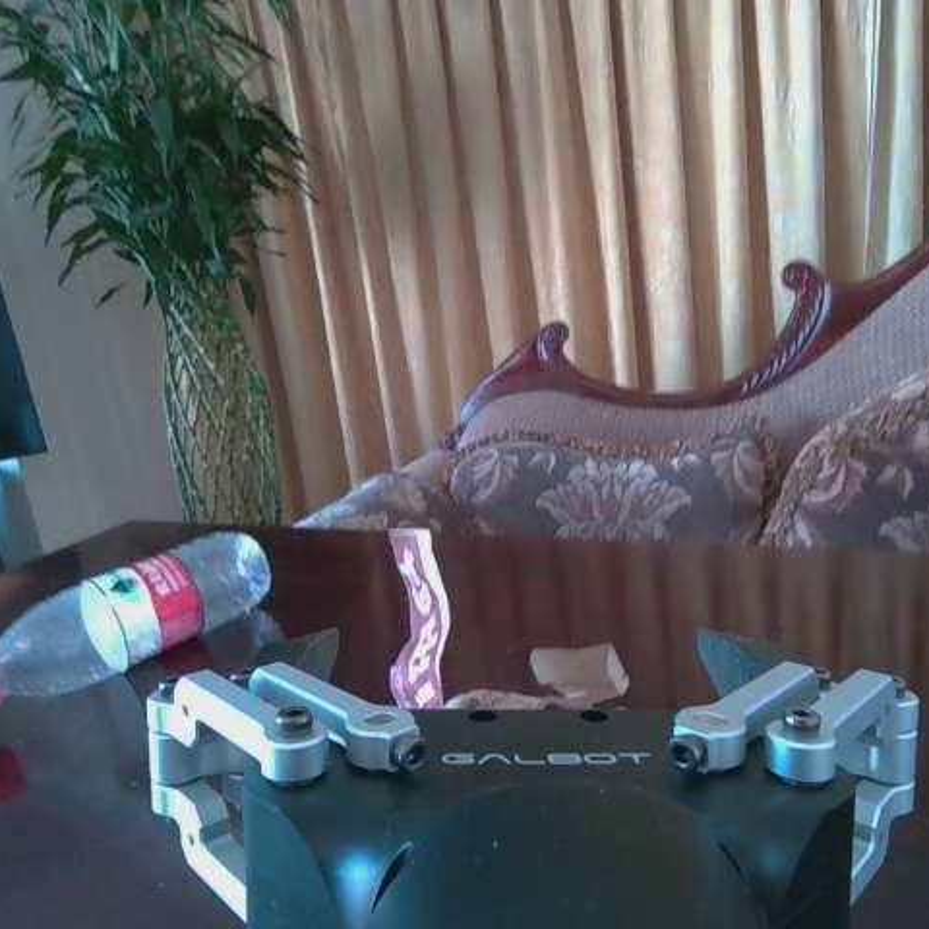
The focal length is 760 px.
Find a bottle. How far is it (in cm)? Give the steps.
Location: (107, 616)
Edges: (85, 581), (125, 670)
Apparent size = √((125 − 85)² + (670 − 581)²) = 98 px
Physical size ≈ 6.3 cm
Distance = focal length × physical size ÷ apparent size = 760 × 6.3 ÷ 98 = 48.9 cm
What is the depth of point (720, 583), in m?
0.509
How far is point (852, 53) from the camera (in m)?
1.859
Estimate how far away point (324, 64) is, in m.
2.483
